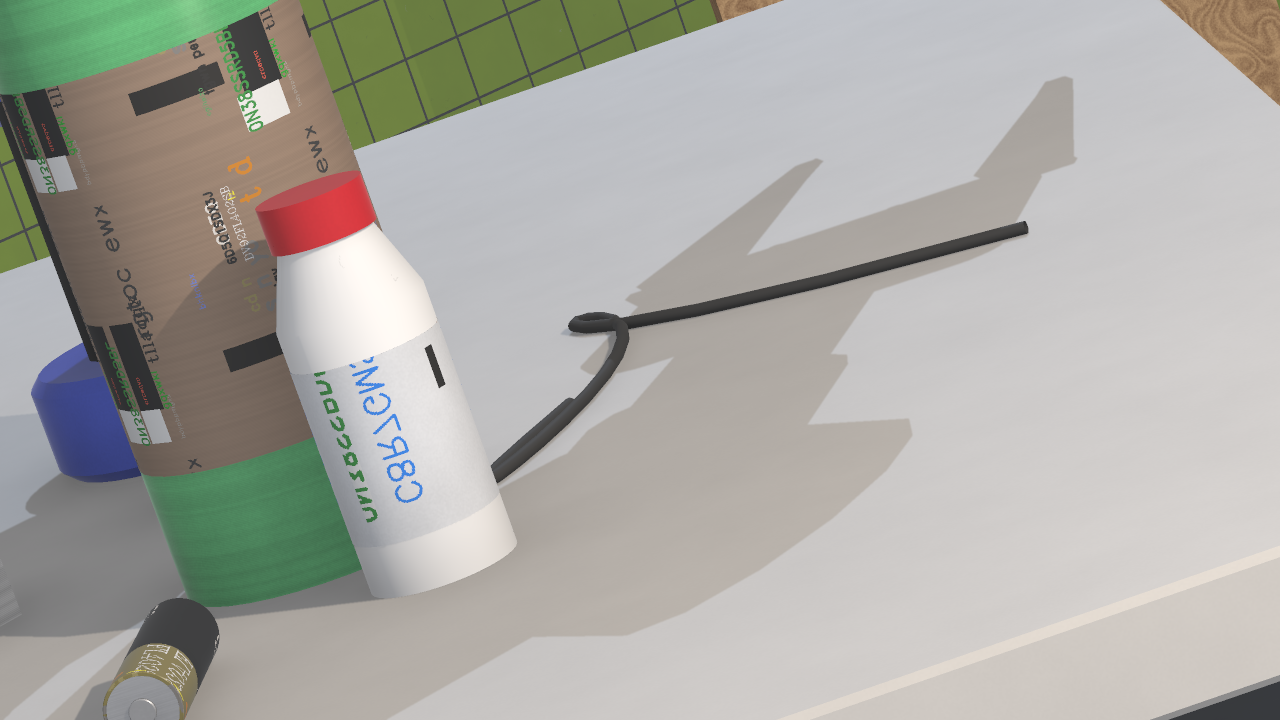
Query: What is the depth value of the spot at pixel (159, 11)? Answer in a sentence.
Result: The z-distance from the camera to the spot at pixel (159, 11) is 1.44 m.
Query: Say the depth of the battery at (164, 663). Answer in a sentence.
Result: From the lens, the battery at (164, 663) is about 1.36 m away.
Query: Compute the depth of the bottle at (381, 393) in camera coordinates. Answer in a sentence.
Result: The camera sees the bottle at (381, 393) at a depth of 1.41 m.
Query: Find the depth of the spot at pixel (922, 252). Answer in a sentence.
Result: In this image, the depth of the spot at pixel (922, 252) is roughly 1.61 m.
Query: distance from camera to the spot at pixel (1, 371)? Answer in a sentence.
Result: Relative to the camera, the spot at pixel (1, 371) sits at a depth of 1.99 m.
